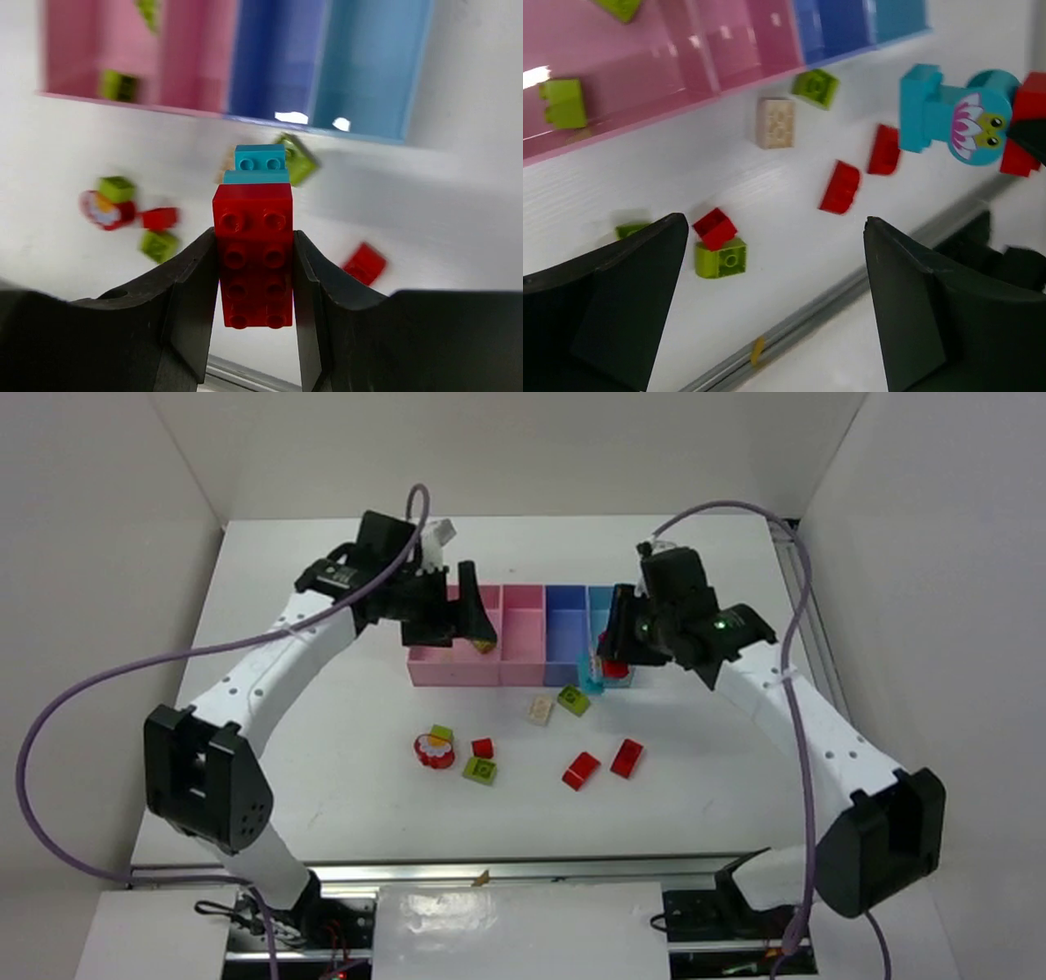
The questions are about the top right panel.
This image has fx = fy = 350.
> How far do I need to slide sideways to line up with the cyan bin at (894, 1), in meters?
Right: 0.115 m
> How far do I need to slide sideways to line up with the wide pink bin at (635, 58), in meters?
Left: 0.113 m
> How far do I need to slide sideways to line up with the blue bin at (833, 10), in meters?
Right: 0.049 m
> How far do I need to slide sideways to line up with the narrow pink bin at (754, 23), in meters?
Left: 0.023 m
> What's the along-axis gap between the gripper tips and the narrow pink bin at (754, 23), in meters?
Approximately 0.219 m
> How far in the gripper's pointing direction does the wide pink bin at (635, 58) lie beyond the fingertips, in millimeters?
Approximately 164 mm
